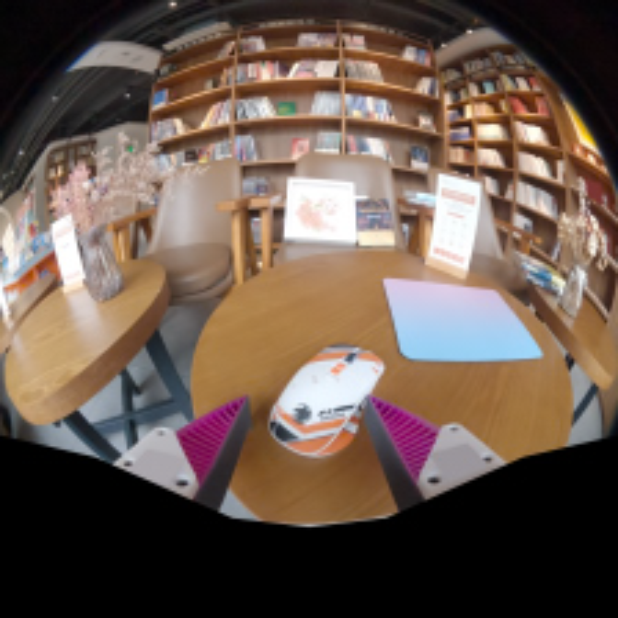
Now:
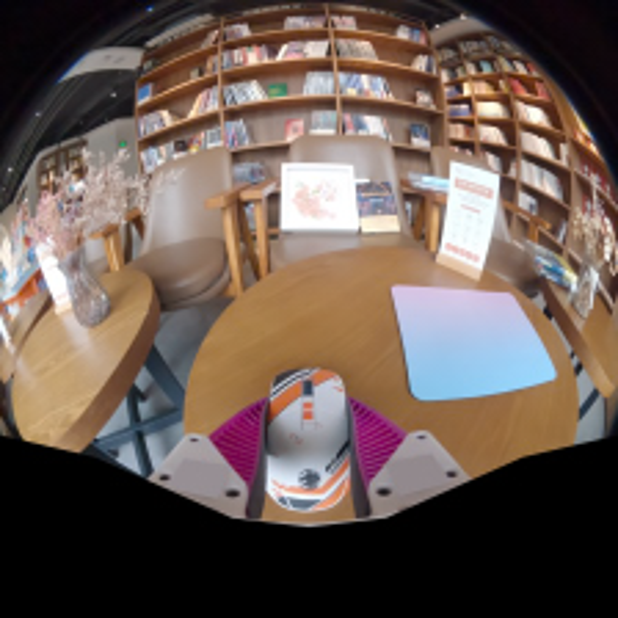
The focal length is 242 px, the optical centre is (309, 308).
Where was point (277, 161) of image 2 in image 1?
[282, 177]
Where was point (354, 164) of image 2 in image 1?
[355, 181]
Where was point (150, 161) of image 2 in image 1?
[161, 167]
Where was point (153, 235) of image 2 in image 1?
[160, 237]
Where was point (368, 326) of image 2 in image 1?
[362, 305]
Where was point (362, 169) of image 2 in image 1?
[362, 186]
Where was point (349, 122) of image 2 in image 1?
[352, 143]
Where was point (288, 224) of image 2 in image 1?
[291, 234]
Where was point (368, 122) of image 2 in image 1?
[370, 144]
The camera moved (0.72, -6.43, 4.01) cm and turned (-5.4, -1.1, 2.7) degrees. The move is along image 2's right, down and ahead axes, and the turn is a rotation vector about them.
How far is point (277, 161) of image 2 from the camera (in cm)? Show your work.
Same point in image 1: (282, 177)
Lens distortion: too large to triangulate
Depth: about 170.9 cm
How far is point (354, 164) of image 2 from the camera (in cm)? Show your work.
Same point in image 1: (355, 181)
Lens distortion: too large to triangulate
Depth: about 84.9 cm
